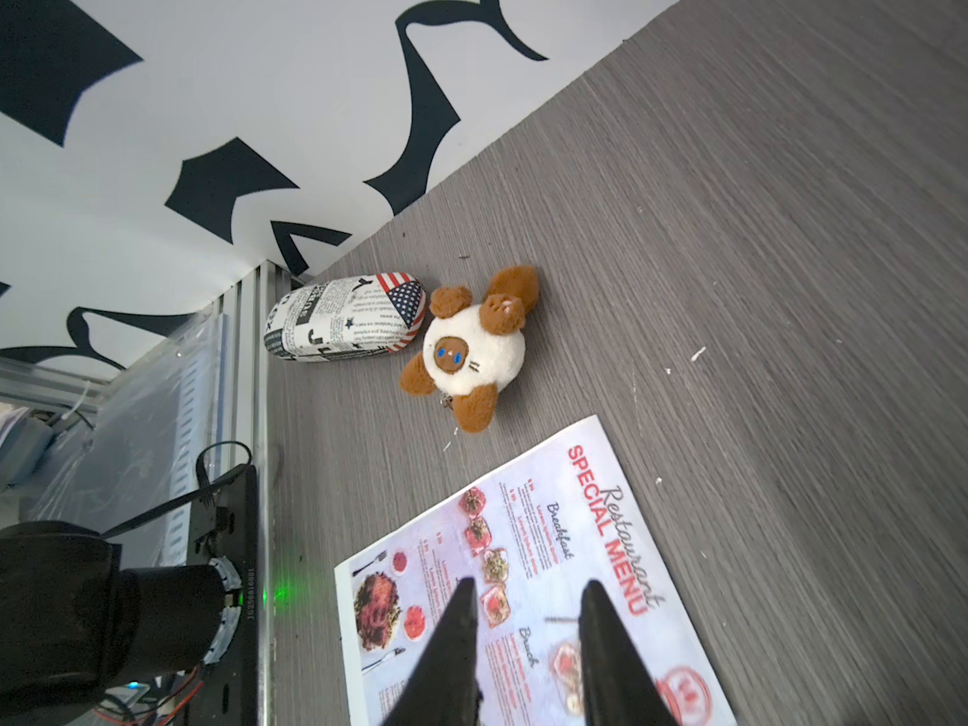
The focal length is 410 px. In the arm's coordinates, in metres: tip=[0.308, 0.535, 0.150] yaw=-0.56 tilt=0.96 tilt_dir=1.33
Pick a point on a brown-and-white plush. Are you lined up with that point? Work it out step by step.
Brown-and-white plush: at (469, 361)
Spot straight below the gripper: (646, 581)
Offset right in the image ≈ -0.085 m
Offset up in the image ≈ 0.108 m
Image right, in the arm's axes = (cos(yaw), sin(yaw)) = (cos(-0.56), sin(-0.56)) = (0.847, -0.531)
Image up, in the arm's axes = (-sin(yaw), cos(yaw)) = (0.531, 0.847)
Move = offset right * image right + offset up * image up = -0.085 * (0.847, -0.531) + 0.108 * (0.531, 0.847) = (-0.015, 0.137) m
Goal = tip + move = (0.308, 0.535) + (-0.015, 0.137) = (0.293, 0.672) m
Distance to move = sqrt((-0.015)^2 + 0.137^2) = 0.138 m
Lined up (within 0.02 m)? 0.138 >= 0.02, so no
